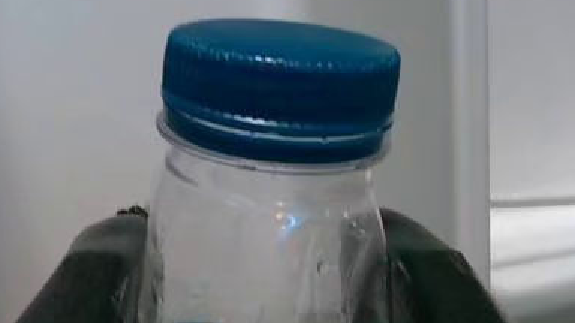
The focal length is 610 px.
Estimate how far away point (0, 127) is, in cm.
15.0
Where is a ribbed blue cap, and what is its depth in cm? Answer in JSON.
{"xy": [280, 85], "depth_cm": 6.7}
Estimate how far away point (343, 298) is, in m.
0.077
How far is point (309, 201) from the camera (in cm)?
7.5
